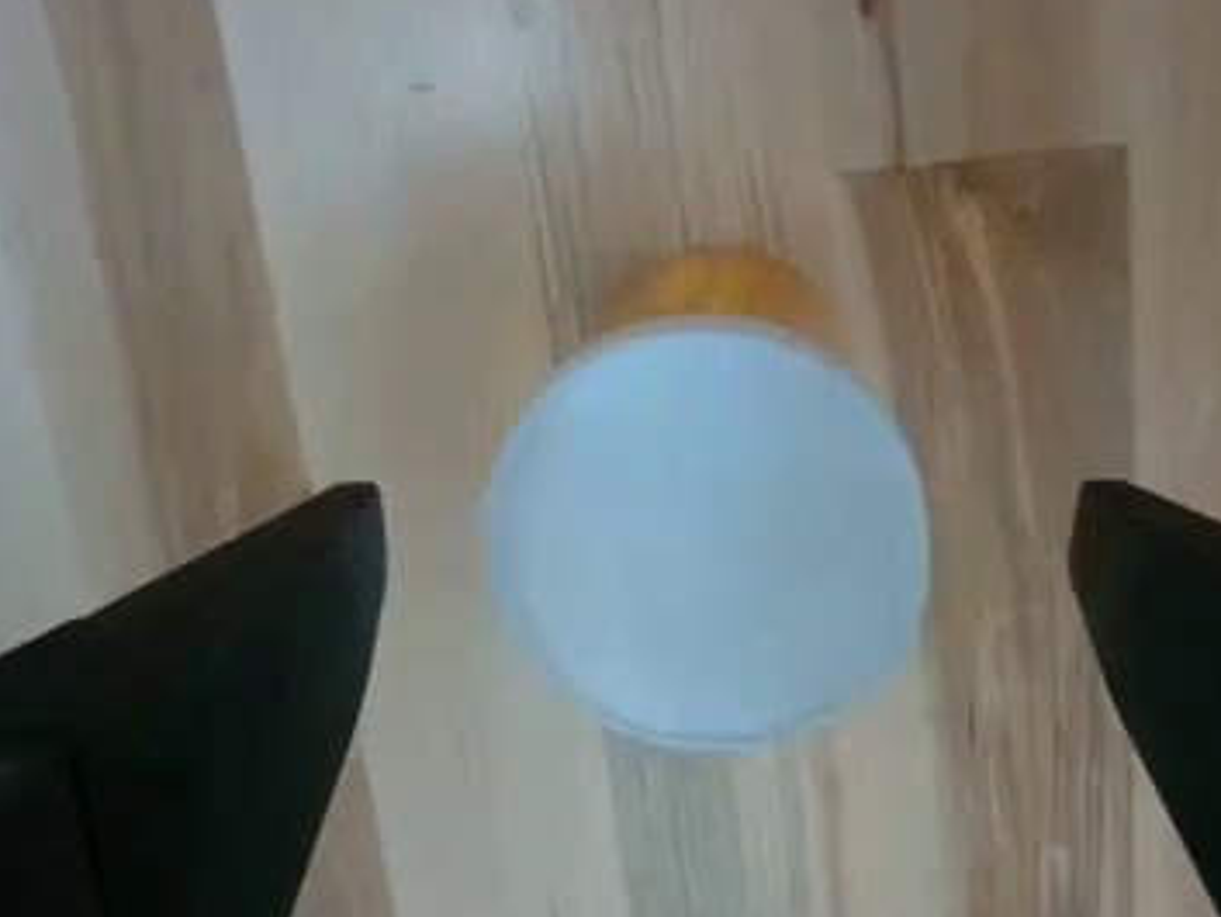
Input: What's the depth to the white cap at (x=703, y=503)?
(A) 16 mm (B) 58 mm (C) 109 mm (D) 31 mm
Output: C
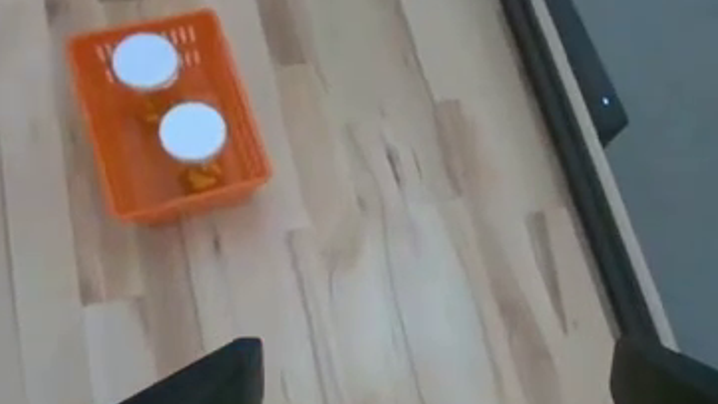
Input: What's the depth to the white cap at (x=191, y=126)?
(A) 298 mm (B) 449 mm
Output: B
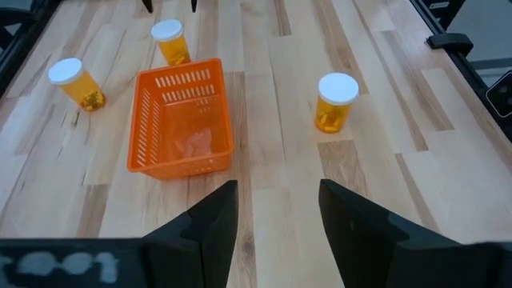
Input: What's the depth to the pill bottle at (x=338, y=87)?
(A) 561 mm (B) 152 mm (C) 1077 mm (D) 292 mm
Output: D
